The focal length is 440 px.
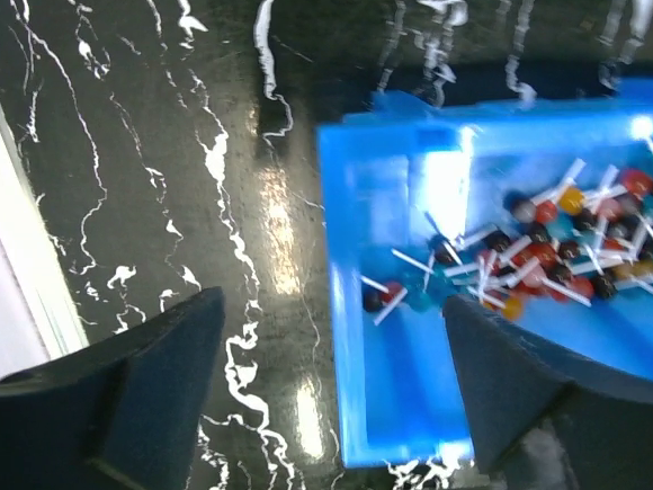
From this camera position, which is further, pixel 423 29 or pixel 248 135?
pixel 248 135

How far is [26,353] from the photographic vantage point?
0.983 feet

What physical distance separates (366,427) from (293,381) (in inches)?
5.49

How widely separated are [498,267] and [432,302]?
4.6 cm

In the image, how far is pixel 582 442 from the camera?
6.9 centimetres

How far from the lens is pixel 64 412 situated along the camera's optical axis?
2.59 inches

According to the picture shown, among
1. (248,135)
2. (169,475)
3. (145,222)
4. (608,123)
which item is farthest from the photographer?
(145,222)

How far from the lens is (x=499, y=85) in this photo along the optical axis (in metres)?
0.237

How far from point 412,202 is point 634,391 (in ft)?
0.664

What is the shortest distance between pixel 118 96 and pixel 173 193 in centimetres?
5.9

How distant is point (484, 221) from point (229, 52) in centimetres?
17.5

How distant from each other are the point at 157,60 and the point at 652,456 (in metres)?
0.252

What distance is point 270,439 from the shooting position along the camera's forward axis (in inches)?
13.63

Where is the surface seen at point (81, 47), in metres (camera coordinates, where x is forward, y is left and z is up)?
(0.228, 0.126, 0.102)

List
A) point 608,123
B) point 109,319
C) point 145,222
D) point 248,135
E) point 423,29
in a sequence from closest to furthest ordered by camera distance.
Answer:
1. point 608,123
2. point 423,29
3. point 248,135
4. point 145,222
5. point 109,319

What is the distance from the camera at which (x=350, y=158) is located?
0.141 metres

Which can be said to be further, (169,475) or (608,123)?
(608,123)

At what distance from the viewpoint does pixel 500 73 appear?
0.770 feet

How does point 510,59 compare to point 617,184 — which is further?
point 617,184

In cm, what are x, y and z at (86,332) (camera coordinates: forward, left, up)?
(30.1, 16.3, -6.0)

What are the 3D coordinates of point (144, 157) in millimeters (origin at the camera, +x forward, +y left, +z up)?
(252, 104, 50)

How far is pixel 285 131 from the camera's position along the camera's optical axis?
0.247 meters

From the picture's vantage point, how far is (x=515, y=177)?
0.254 metres
